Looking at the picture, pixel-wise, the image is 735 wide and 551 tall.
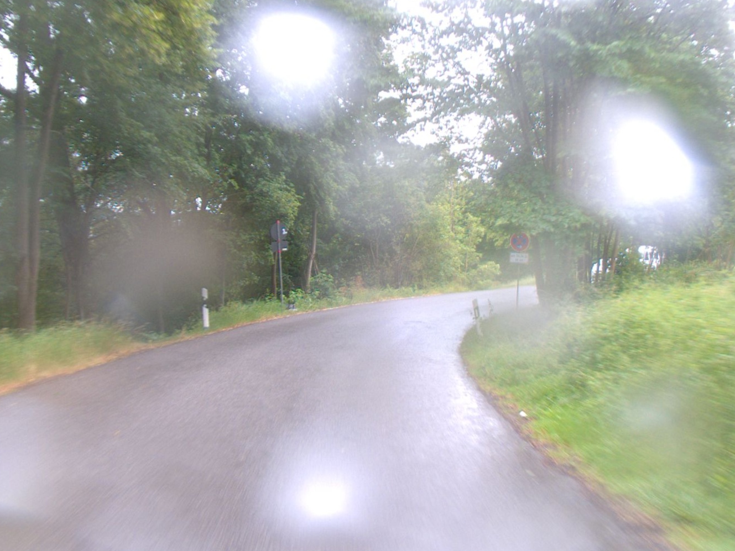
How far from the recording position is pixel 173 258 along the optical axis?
3755cm

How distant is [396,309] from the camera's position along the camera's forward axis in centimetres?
3342

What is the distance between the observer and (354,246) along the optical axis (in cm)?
5448

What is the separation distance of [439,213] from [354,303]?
20135mm

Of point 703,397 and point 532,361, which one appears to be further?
point 532,361

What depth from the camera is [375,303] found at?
37.3 metres

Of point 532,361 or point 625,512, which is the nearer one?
point 625,512

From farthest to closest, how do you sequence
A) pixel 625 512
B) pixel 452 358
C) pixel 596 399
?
pixel 452 358 → pixel 596 399 → pixel 625 512

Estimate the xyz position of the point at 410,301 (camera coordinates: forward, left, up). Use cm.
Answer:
(3885, -187, -107)

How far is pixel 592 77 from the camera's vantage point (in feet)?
60.5

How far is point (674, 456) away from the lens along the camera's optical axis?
7551mm

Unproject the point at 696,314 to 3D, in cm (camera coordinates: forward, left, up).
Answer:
(1101, -396, -45)

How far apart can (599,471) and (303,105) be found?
91.8 feet

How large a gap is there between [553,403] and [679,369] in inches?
118

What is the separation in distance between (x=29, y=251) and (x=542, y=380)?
49.0 ft

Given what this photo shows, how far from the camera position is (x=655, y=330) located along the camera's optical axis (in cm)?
1095

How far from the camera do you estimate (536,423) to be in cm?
999

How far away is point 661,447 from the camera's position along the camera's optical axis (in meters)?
7.94

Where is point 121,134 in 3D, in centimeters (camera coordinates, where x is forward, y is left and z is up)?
(2853, 796, 435)

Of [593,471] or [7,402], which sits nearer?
[593,471]

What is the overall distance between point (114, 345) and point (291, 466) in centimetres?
967

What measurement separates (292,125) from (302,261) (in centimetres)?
2455

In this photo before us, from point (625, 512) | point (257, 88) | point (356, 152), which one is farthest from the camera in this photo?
point (356, 152)
